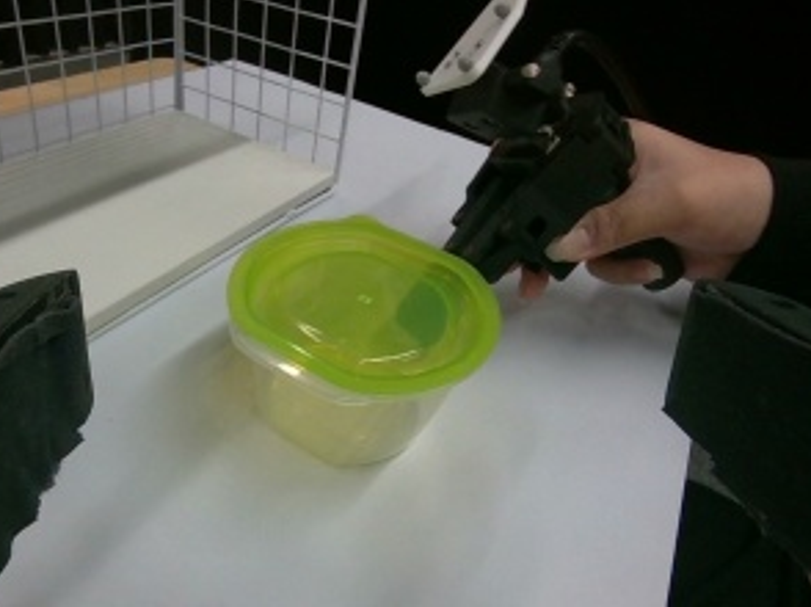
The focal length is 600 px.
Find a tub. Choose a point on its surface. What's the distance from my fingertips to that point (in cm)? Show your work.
Where the fingertips would meet: pixel (374, 316), depth ≈ 11.4 cm
Tub: pixel (362, 310), depth ≈ 23.2 cm
Ahead = object depth - fingertip depth = 23.2 - 11.4 = 11.8 cm
Right of the fingertips ≈ 0.6 cm
Down from the fingertips ≈ 0.6 cm
Distance = √(ahead² + right² + down²) = √(11.8² + 0.6² + 0.6²) = 11.8 cm
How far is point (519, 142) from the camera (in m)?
0.28
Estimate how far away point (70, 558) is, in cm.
19.6
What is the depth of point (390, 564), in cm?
21.0
